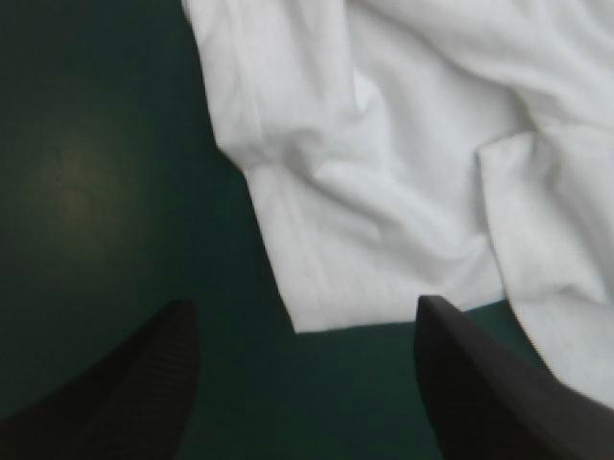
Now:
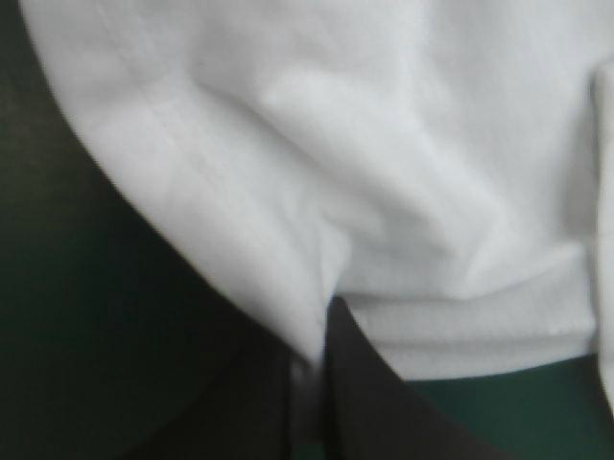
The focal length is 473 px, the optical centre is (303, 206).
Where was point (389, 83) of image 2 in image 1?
[367, 157]
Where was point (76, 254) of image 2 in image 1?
[224, 247]
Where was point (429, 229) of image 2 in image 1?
[393, 226]
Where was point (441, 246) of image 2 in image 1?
[401, 235]
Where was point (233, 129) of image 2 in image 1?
[295, 184]
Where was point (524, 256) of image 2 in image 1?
[447, 239]
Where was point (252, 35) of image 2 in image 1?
[303, 142]
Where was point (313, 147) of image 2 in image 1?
[333, 189]
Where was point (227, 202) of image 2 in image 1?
[294, 218]
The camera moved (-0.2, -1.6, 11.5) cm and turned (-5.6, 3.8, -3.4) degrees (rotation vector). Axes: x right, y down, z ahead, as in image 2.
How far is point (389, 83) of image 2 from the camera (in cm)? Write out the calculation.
Match in image 1: (367, 157)
Lens distortion: small
Without the rotation = (367, 157) rotated by (5.6, -3.8, 3.4) degrees = (340, 113)
Parallax in x = 340 - 389 = -49 px
Pixels from centre = 340 - 303 = 37 px
Depth = (focal length * move right - pixels from centre * move ahead) / parallax = (473 * (-0.2) - 37 * 11.5) / (-49) = (-94.6 - 425.5) / (-49) = -520.1 / (-49) = 10.6 cm
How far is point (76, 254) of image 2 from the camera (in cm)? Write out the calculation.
Match in image 1: (224, 247)
Lens distortion: small
Without the rotation = (224, 247) rotated by (5.6, -3.8, 3.4) degrees = (191, 195)
Parallax in x = 191 - 76 = 115 px
Pixels from centre = 191 - 303 = -112 px
Depth = (focal length * move right - pixels from centre * move ahead) / parallax = (473 * (-0.2) - (-112) * 11.5) / 115 = (-94.6 - (-1288)) / 115 = 1193.4 / 115 = 10.4 cm
